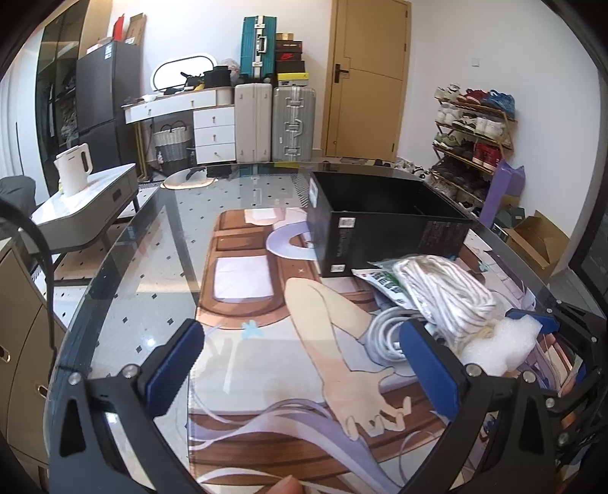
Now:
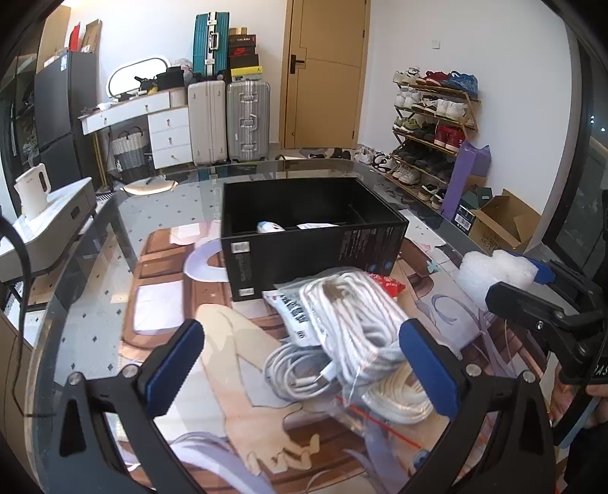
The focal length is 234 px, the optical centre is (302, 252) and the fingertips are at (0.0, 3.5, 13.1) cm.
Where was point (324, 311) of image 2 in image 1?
[422, 281]
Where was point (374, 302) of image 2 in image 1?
[458, 277]
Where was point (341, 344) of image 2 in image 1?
[442, 305]
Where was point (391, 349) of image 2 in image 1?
[481, 308]
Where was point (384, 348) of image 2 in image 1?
[477, 308]
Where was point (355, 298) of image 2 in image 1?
[442, 274]
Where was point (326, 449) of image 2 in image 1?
[416, 410]
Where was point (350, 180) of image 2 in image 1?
[416, 182]
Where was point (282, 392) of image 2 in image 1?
[377, 357]
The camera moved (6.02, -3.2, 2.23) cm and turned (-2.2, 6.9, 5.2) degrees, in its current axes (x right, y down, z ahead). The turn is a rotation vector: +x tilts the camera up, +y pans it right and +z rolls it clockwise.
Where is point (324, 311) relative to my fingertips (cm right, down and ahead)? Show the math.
Match in image 1: (422, 281)
Lens distortion: too large to triangulate
Depth ≈ 15.3 cm
Right of the camera ≈ 1.5 cm
Down from the camera ≈ 4.0 cm
From the fingertips = (right, down, depth) - fingertips = (1.5, 4.0, 15.3) - (0.0, 3.5, 13.1) = (1.5, 0.5, 2.2) cm
Between the fingers? no
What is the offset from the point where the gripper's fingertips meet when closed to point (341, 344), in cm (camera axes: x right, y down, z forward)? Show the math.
Match in image 1: (442, 305)
Lens distortion: too large to triangulate
Depth ≈ 12.9 cm
Right of the camera ≈ 2.3 cm
Down from the camera ≈ 5.4 cm
From the fingertips = (right, down, depth) - fingertips = (2.3, 5.4, 12.9) - (0.0, 3.5, 13.1) = (2.3, 1.9, -0.2) cm
Between the fingers? maybe
